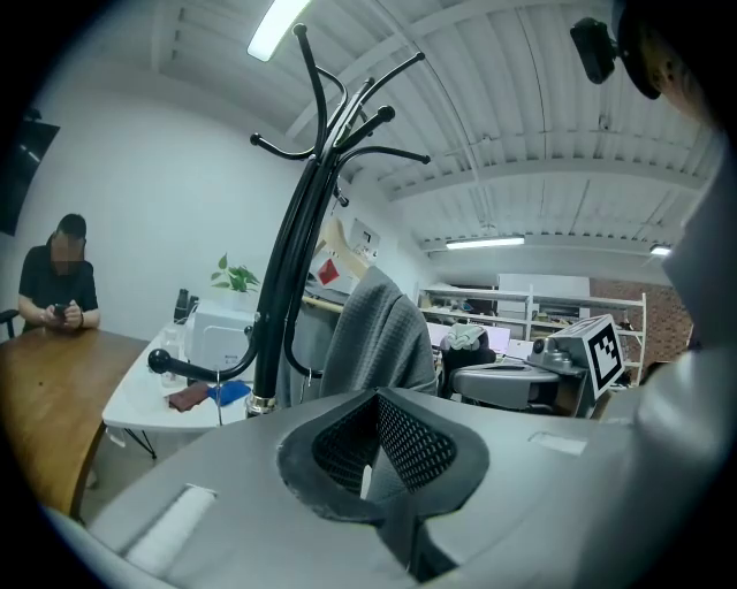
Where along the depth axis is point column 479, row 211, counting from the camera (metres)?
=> approx. 2.07 metres
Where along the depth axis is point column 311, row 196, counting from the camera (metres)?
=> approx. 0.21 metres
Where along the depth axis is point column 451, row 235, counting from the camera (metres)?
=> approx. 2.89 metres
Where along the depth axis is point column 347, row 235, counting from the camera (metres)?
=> approx. 1.72 metres
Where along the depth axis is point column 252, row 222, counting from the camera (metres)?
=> approx. 1.22 metres
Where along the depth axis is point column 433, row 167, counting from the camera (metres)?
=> approx. 1.61 metres
